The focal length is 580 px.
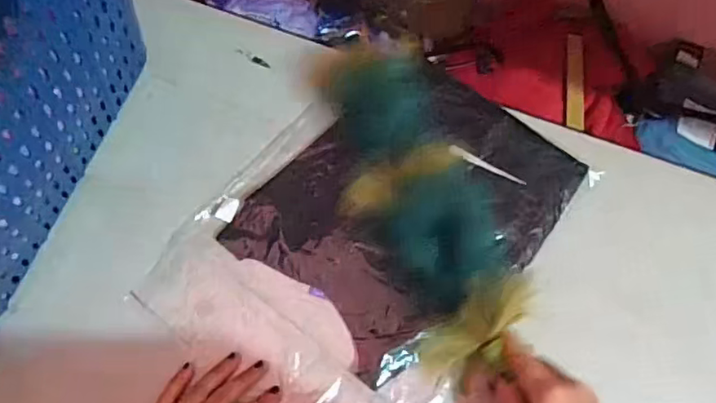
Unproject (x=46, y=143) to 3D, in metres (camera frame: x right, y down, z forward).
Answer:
(-0.242, -0.045, 0.450)

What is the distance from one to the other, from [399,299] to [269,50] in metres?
0.297

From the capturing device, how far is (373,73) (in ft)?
1.888

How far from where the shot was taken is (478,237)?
0.528 m

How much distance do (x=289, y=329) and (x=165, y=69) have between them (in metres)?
0.289

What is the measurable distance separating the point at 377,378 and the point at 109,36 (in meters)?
0.372

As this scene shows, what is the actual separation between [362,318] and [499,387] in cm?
12.9

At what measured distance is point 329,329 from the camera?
516mm

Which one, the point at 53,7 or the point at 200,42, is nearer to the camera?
the point at 53,7

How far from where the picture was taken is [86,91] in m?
0.484

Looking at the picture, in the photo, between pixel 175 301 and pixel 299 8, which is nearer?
pixel 175 301

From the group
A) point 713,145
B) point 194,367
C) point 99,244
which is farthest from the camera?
point 713,145

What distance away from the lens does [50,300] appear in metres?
0.530

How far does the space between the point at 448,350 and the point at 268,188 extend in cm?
22.4

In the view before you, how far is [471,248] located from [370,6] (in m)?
0.822

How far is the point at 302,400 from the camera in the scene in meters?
0.499

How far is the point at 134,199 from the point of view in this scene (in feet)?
1.880

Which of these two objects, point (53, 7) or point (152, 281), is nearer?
point (53, 7)

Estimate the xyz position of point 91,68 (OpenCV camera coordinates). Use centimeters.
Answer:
(-22.1, -11.0, 48.0)

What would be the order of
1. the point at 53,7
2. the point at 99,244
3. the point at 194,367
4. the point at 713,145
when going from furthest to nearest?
the point at 713,145
the point at 99,244
the point at 194,367
the point at 53,7

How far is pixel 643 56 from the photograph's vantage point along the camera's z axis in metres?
1.060

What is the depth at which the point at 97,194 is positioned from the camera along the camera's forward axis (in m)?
0.555

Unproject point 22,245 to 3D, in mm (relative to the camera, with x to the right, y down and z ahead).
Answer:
(-282, 37, 487)
